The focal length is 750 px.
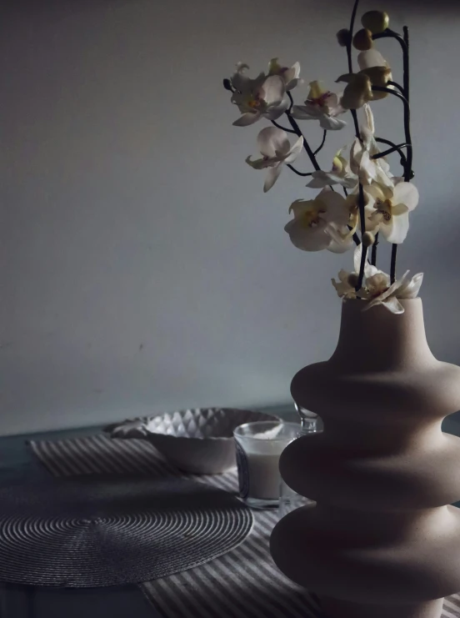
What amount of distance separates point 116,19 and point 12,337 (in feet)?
2.02

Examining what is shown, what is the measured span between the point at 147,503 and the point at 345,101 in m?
0.57

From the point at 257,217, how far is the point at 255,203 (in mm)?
29

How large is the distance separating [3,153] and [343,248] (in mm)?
885

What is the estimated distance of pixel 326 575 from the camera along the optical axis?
1.99ft

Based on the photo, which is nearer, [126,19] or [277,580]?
[277,580]

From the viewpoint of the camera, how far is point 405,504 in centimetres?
59

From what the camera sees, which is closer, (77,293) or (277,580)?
(277,580)

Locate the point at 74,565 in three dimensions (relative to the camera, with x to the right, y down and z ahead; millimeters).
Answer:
(-157, 259, 755)

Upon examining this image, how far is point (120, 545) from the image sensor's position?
2.64ft

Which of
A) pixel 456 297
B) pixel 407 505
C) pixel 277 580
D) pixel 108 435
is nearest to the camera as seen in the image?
pixel 407 505

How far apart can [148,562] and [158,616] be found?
106 mm

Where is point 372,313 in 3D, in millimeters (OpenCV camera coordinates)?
(118, 3, 617)

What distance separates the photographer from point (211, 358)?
1.52 metres

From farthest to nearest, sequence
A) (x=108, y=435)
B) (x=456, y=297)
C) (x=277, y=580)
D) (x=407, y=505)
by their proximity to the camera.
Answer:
(x=456, y=297), (x=108, y=435), (x=277, y=580), (x=407, y=505)

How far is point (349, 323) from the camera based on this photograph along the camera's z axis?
2.08ft

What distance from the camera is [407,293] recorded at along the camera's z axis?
0.62 meters

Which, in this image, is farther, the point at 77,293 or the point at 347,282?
the point at 77,293

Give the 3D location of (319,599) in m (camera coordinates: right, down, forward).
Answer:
(0.08, 0.26, 0.67)

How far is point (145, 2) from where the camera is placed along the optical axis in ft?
4.56

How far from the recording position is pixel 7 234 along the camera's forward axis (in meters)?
1.35

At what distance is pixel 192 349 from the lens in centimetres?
150

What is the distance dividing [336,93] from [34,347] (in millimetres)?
926
